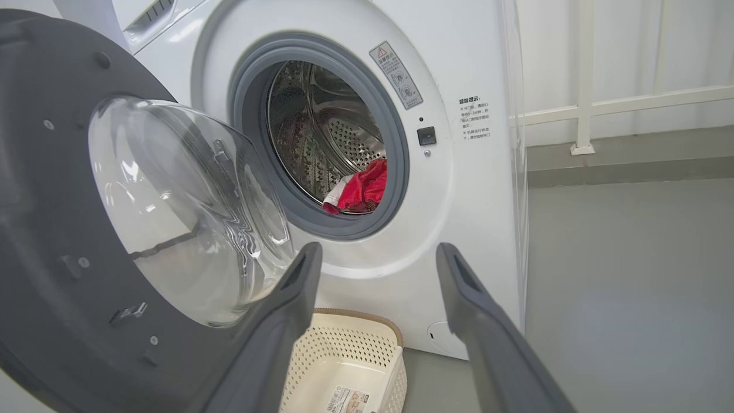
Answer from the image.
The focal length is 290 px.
Pixel (363, 343): more than 84 centimetres from the lens or not? True or false? Answer: false
Which one's nearer, pixel (667, 345) or pixel (310, 157)? Answer: pixel (667, 345)
closer to camera: pixel (680, 233) or pixel (656, 112)? Answer: pixel (680, 233)
Between pixel (557, 257) and pixel (236, 27), how far is it? Report lengths in centimetres. Answer: around 80.0 centimetres
What is the depth value of pixel (557, 257)? Report lengths in centimetres. Answer: around 68.5 centimetres
Tell me how far into the scene pixel (236, 27) sits, measured from the camera. Report lengths in centimetres. Answer: around 37.8 centimetres
